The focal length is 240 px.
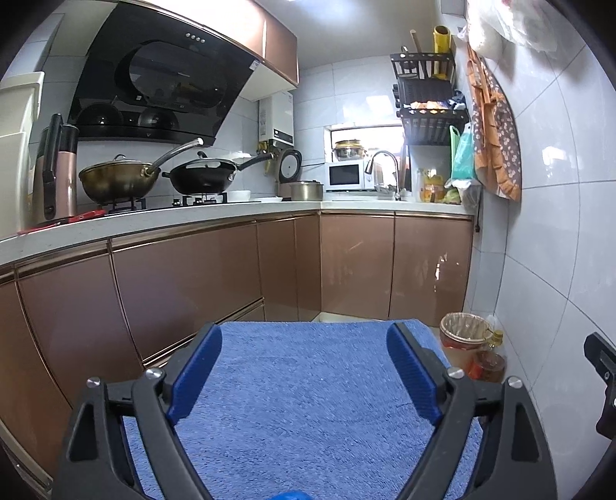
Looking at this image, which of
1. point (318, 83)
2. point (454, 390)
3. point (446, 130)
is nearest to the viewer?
point (454, 390)

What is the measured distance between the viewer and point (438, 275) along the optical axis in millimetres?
1167

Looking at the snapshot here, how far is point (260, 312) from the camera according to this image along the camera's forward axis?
0.962 metres

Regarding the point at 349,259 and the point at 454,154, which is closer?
the point at 454,154

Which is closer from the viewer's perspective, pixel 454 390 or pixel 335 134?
pixel 454 390

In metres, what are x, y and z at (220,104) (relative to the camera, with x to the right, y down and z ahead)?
(-0.461, -0.845, 1.024)

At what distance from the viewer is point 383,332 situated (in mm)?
573

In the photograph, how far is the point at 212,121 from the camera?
1093 millimetres

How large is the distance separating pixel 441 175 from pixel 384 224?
2.448 feet

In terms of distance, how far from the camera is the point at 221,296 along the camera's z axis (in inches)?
29.66

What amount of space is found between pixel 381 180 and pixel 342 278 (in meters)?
0.828

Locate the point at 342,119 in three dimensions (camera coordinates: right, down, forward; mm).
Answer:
(315, -1190, 1743)

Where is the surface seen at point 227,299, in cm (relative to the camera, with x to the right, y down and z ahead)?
(-27.0, 14.2, 78.5)

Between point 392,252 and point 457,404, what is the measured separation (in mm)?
1287

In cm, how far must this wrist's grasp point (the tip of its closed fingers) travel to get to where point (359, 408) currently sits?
31.6

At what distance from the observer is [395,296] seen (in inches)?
51.49

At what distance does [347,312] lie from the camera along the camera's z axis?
4.844 ft

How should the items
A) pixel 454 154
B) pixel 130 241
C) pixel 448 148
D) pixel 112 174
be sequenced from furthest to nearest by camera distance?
pixel 448 148, pixel 454 154, pixel 112 174, pixel 130 241

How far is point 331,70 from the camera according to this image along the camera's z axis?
5.382 feet

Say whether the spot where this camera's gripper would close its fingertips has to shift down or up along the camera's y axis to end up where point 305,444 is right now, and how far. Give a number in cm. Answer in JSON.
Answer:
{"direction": "down", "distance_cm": 23.9}

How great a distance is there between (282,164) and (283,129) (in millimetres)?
297

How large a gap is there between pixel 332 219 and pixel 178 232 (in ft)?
3.158

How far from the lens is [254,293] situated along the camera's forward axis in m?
0.918

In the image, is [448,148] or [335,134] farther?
[335,134]

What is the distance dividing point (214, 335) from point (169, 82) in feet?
3.687

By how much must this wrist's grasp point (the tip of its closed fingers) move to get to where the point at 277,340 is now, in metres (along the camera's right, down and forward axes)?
(-0.070, 0.170, 0.436)

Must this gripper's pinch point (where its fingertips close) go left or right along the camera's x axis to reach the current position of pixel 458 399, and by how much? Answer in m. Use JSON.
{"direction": "right", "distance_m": 0.054}
